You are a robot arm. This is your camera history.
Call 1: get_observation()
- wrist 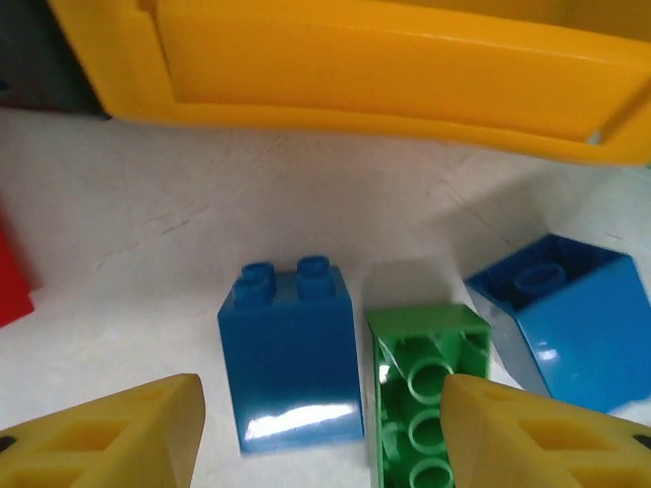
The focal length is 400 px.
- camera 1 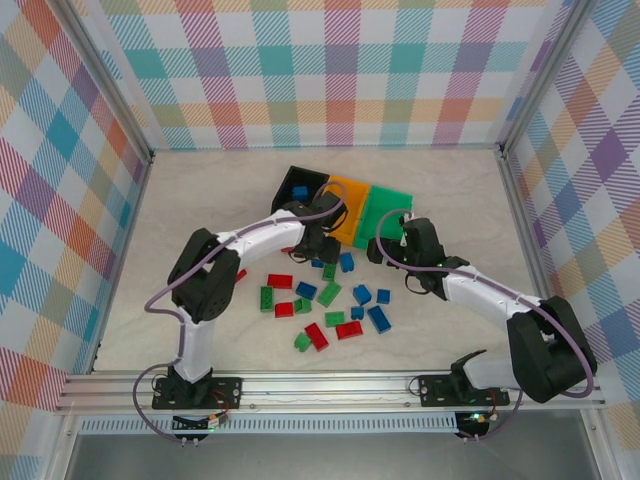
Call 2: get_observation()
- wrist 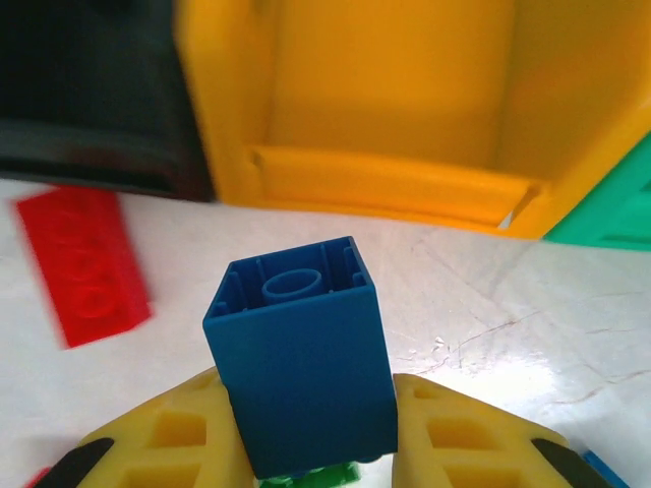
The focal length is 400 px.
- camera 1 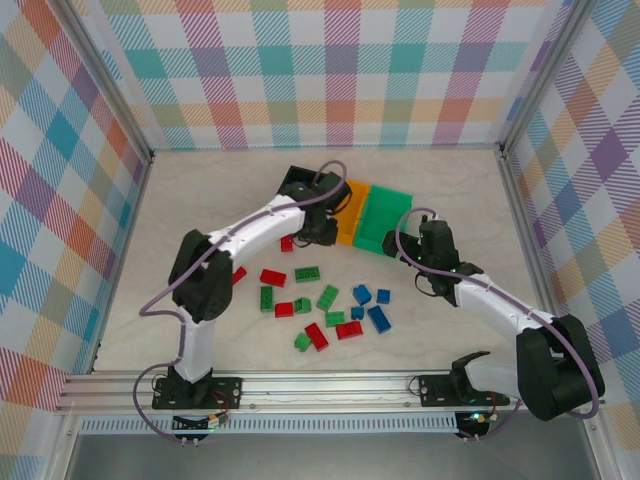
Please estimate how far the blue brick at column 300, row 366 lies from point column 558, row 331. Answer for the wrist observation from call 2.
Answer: 0.163 m
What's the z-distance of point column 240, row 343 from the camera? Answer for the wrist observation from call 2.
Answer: 0.072 m
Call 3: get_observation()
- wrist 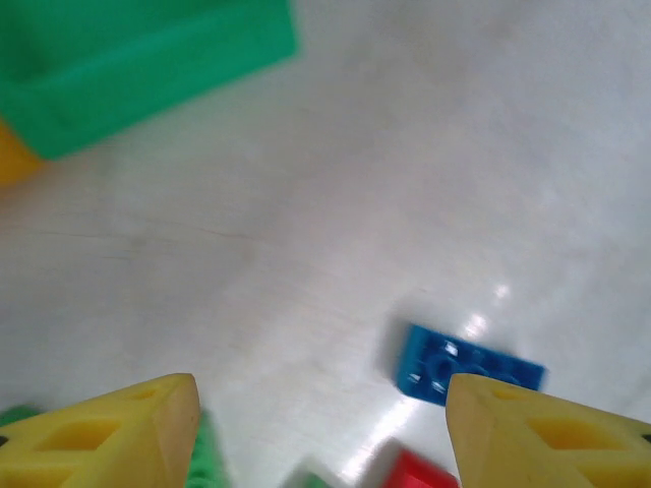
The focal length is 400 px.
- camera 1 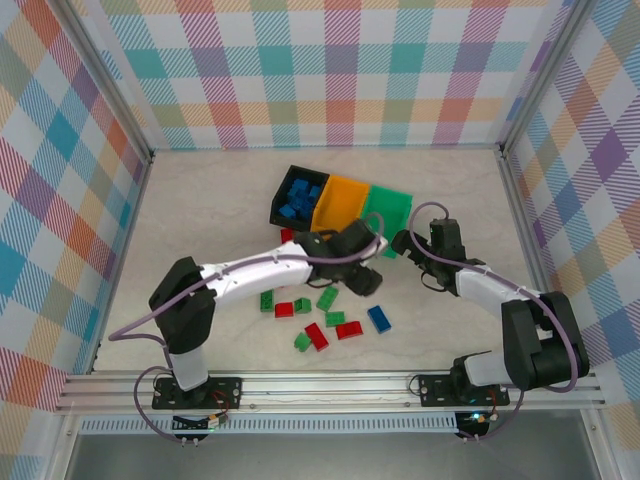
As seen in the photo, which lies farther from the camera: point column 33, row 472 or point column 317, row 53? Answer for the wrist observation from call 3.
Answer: point column 317, row 53
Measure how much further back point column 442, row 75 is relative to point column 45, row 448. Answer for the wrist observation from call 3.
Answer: 0.155 m
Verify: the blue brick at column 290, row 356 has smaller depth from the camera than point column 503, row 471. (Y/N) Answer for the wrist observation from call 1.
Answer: N
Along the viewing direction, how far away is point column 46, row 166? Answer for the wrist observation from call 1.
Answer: 0.113 m
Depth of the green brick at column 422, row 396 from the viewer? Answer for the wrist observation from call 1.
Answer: 0.110 m
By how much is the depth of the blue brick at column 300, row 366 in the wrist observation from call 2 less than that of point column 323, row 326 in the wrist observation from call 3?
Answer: 0.129 m
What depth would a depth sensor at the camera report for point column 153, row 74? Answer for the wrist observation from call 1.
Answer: 0.073 m
